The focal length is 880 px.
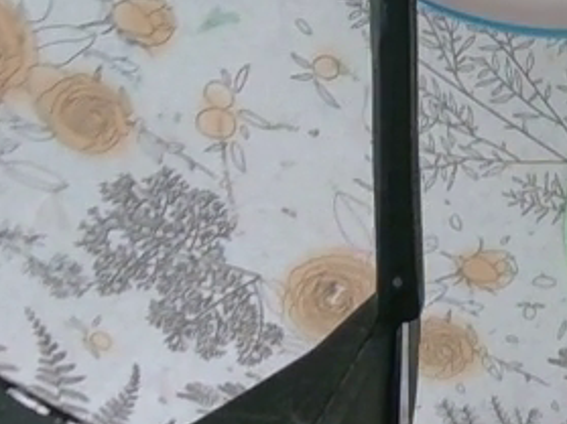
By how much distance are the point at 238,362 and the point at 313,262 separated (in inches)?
2.12

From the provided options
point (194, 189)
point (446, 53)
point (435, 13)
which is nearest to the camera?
point (435, 13)

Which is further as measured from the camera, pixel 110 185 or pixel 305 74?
pixel 110 185

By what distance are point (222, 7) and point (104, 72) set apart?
4.6 cm

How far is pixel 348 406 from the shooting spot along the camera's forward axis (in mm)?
90

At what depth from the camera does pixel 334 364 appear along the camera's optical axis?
104 millimetres

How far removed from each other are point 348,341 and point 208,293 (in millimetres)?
227

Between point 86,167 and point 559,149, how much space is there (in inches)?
6.28

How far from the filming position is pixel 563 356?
1.046ft

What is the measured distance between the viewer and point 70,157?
0.320 meters

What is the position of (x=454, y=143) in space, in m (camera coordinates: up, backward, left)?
(0.023, -0.289, -0.057)

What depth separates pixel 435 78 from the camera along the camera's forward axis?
0.280 m

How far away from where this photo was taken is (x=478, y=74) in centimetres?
27.7

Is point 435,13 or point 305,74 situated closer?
point 435,13

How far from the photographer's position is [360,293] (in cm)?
32.3

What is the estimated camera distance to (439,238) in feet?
1.003

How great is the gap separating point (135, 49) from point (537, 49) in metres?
0.128

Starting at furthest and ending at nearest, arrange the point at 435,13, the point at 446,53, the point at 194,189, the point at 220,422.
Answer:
the point at 194,189, the point at 446,53, the point at 435,13, the point at 220,422

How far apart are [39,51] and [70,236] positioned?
0.220ft

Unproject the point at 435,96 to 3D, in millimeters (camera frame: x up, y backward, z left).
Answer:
(38, -283, -49)

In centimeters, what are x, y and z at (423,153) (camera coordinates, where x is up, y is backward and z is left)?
(2.0, -29.3, -4.7)

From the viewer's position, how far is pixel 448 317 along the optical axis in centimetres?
32.0
